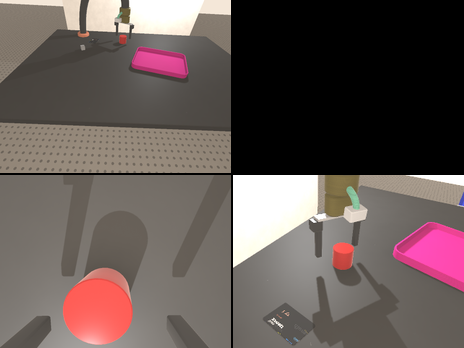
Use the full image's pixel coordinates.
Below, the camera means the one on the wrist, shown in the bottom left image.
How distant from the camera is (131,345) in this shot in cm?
16.2

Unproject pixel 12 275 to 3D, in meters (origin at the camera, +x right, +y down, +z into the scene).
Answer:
(-0.112, 0.015, 0.158)

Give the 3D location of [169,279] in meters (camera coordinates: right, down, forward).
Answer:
(0.058, 0.020, 0.151)

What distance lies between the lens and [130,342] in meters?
0.161

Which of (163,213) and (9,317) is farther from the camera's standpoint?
(9,317)

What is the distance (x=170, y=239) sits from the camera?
146mm

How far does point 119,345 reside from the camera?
0.162 m

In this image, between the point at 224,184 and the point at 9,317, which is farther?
the point at 9,317

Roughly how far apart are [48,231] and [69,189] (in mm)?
49

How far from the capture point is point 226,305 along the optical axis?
15.1 centimetres

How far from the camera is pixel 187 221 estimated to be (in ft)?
0.470

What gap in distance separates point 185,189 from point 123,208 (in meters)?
0.064

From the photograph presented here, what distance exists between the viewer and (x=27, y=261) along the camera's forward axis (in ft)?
0.509

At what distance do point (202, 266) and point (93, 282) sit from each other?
0.387ft

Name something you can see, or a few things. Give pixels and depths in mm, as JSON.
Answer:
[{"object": "cylinder", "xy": [99, 307], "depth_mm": 105}]

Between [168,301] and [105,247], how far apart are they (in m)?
0.091

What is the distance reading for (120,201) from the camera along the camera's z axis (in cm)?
14.4
